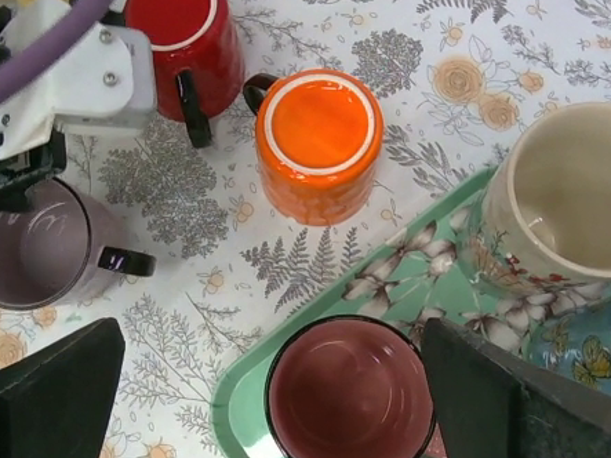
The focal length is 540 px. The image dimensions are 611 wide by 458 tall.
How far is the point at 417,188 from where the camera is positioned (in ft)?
1.404

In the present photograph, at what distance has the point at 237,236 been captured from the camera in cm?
41.8

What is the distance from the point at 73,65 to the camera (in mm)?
213

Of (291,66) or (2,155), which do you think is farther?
(291,66)

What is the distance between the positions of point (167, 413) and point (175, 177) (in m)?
0.183

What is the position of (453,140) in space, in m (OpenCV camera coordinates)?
(0.116, -0.070, 0.438)

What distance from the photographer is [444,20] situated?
46.6 cm

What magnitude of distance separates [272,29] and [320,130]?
16.0 cm

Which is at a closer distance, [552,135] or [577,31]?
[552,135]

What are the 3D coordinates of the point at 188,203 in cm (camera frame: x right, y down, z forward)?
(-9.3, -2.0, 42.6)

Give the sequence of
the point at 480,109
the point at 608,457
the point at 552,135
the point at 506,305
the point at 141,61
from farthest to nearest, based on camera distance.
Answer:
the point at 480,109, the point at 506,305, the point at 552,135, the point at 141,61, the point at 608,457

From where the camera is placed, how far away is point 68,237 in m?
0.392

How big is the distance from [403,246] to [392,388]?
0.155 meters

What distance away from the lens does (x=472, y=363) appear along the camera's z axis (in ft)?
0.372

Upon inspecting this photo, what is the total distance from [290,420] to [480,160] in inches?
10.40

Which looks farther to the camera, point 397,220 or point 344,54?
point 344,54

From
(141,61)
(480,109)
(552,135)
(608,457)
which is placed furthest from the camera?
(480,109)

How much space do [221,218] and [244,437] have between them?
0.166 m

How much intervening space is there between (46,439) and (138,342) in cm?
31.3

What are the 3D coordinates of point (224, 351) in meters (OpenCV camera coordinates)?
(-0.061, 0.091, 0.396)

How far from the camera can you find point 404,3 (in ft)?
1.543

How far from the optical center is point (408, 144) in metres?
0.438

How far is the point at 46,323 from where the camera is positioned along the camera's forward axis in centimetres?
40.1
